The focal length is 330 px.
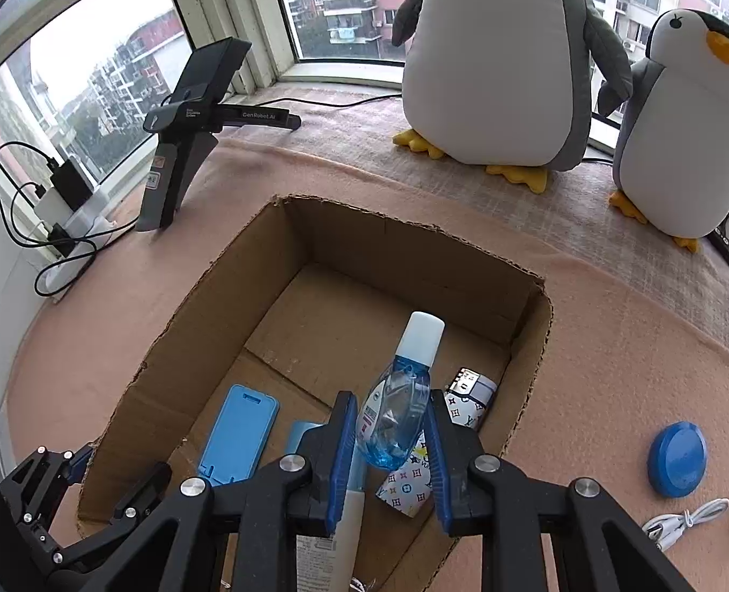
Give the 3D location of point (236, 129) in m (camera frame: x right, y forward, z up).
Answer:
(-0.184, 0.404, 0.237)

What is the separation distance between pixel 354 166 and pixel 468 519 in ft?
0.981

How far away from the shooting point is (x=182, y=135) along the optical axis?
27.6 centimetres

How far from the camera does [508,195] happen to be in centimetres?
25.2

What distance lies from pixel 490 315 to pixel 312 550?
150 mm

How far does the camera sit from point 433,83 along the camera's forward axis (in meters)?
0.232

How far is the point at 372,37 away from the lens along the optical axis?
0.364 meters

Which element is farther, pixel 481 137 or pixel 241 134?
pixel 241 134

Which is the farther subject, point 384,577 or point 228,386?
point 228,386

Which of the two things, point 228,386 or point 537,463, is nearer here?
point 537,463

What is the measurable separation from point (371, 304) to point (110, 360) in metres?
0.247

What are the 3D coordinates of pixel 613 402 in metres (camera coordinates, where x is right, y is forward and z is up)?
(0.151, 0.152, -0.064)

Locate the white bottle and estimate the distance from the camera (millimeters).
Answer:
(329, 559), 114 millimeters

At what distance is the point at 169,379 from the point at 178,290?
4.51 inches

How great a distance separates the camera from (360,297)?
8.46 inches

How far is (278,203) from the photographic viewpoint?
192 mm

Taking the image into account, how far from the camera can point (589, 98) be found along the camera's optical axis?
0.188 meters

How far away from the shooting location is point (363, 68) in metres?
0.398
